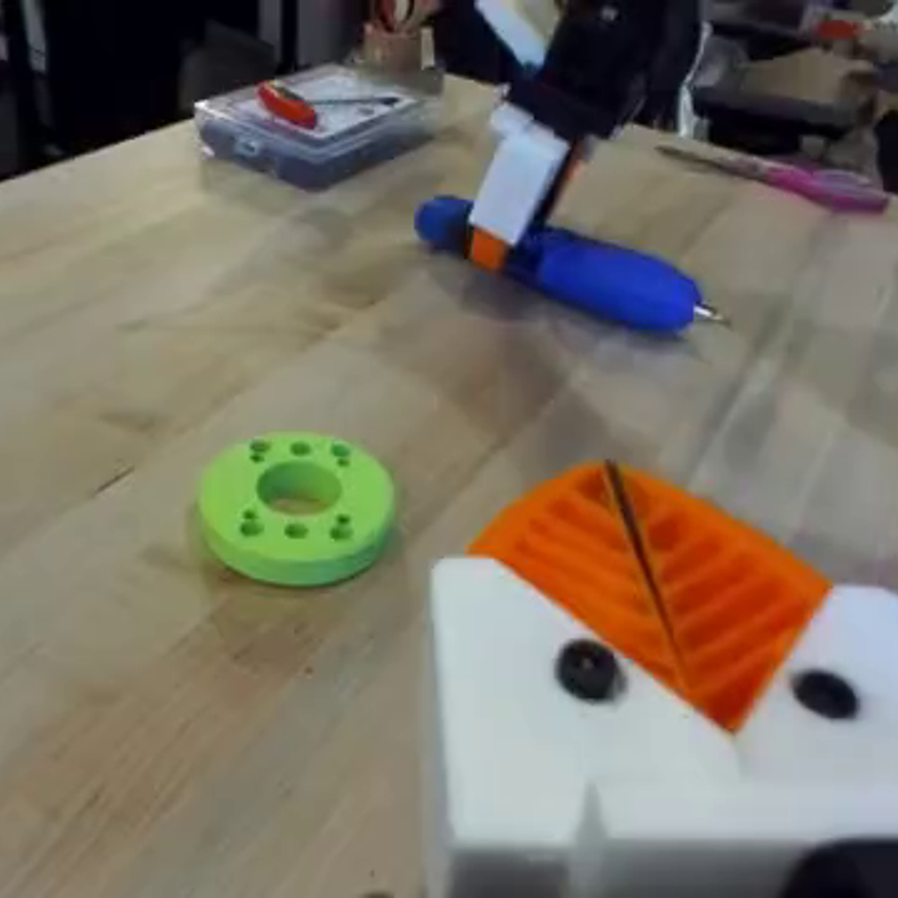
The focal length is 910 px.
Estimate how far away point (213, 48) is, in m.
2.580
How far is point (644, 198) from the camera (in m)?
0.780
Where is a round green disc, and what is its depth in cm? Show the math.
Pixel: (298, 490)
Opposite edges: (200, 508), (392, 508)
Span in pixels = 392 - 200 = 192 px
Real span ~ 8.4 cm
Distance from the camera = focal length * real span / span in pixels = 910 * 8.4 / 192 = 39.8 cm
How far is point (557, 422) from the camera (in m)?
0.503
